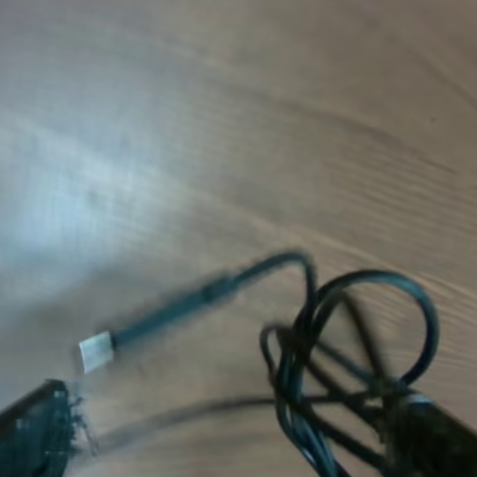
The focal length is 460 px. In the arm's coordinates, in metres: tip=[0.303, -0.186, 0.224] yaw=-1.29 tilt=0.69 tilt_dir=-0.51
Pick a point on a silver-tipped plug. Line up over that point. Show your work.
Silver-tipped plug: pixel (96, 352)
Going straight down, the gripper lands at: (50, 299)
Offset right in the picture ~ 0.030 m
Offset up in the picture ~ -0.038 m
Picture right, in the arm's axes = (cos(yaw), sin(yaw)) = (cos(-1.29), sin(-1.29)) = (0.277, -0.961)
Picture up, in the arm's axes = (-sin(yaw), cos(yaw)) = (0.961, 0.277)
Move = offset right * picture right + offset up * picture up = 0.030 * (0.277, -0.961) + (-0.038) * (0.961, 0.277) = (-0.028, -0.039) m
New position = tip + move = (0.303, -0.186) + (-0.028, -0.039) = (0.275, -0.225) m
Distance to move = sqrt((-0.028)**2 + (-0.039)**2) = 0.048 m
Already lined up (within 0.02 m)? 0.048 >= 0.02, so no
